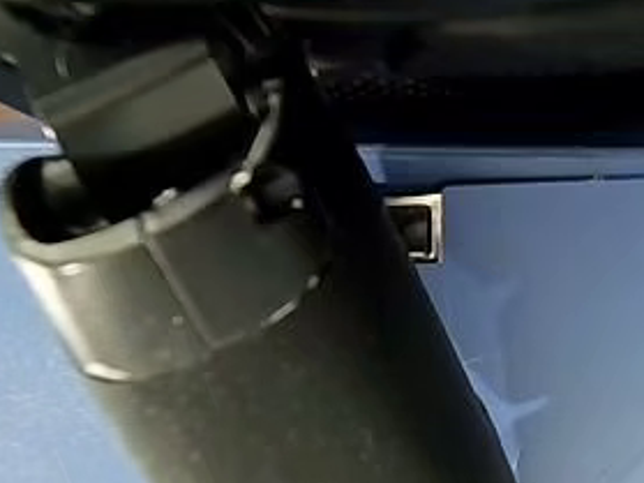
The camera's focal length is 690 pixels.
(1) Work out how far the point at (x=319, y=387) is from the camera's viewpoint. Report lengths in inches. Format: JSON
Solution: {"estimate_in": 2.6}
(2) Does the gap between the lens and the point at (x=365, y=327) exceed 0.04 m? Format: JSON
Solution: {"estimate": true}
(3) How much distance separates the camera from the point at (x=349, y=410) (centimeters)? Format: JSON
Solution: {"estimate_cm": 6.6}
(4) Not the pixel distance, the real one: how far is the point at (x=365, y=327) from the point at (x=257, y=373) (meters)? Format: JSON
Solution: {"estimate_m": 0.011}
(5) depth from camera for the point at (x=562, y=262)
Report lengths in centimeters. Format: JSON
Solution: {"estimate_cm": 9.8}
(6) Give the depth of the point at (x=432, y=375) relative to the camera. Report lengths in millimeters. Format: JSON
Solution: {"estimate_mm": 70}
